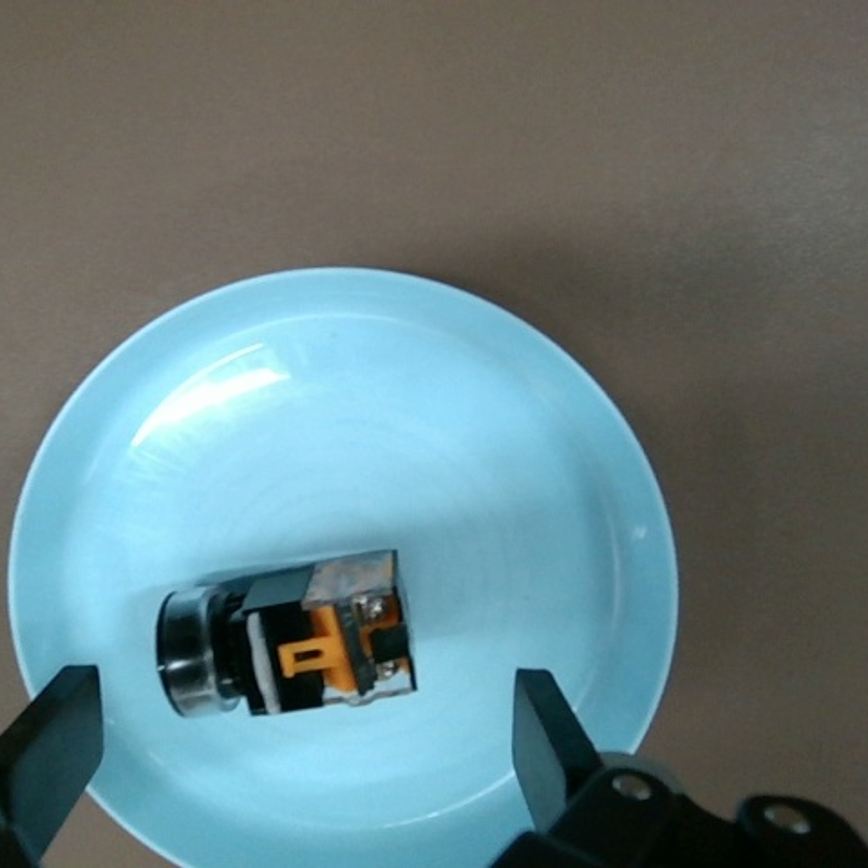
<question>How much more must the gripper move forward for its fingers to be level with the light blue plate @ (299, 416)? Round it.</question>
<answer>About 0.04 meters.</answer>
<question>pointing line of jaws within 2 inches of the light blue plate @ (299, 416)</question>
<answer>No.</answer>
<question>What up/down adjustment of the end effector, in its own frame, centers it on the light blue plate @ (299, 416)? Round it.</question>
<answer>Up 0.07 meters.</answer>
